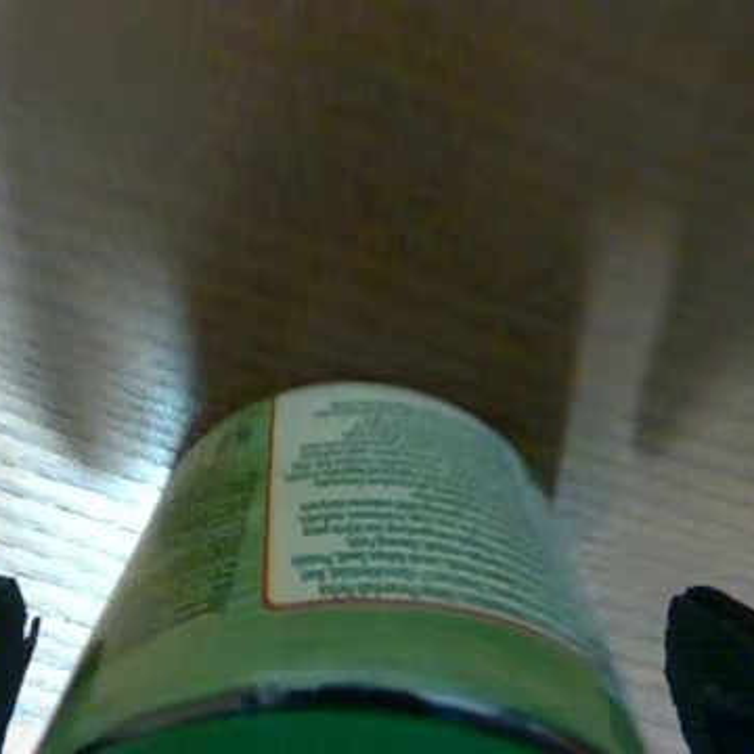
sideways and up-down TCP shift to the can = 0.00 m right and 0.03 m up
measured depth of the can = 0.06 m
